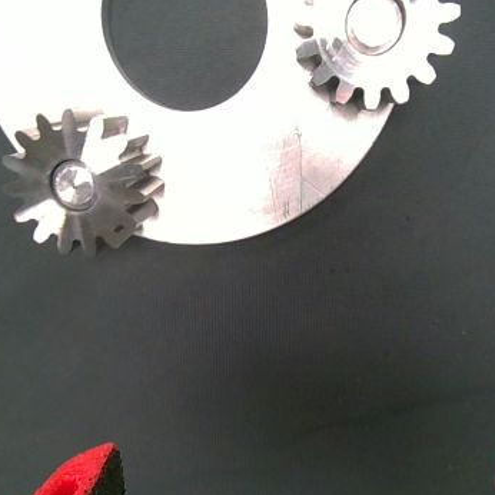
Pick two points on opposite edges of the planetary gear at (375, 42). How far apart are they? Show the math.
Actual size ≈ 4.2 cm
Endpoints: (304, 42), (452, 42)
Size in the image = 452 - 304 = 148 px
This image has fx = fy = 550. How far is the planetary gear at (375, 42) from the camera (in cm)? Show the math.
Distance from the camera = focal length · actual size / size in the image = 550 · 4.2 / 148 = 15.6 cm
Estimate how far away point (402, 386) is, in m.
0.213
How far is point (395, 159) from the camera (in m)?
0.179
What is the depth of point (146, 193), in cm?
16.4
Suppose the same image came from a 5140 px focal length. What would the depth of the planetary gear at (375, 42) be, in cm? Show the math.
Distance from the camera = focal length · actual size / size in the image = 5140 · 4.2 / 148 = 145.9 cm
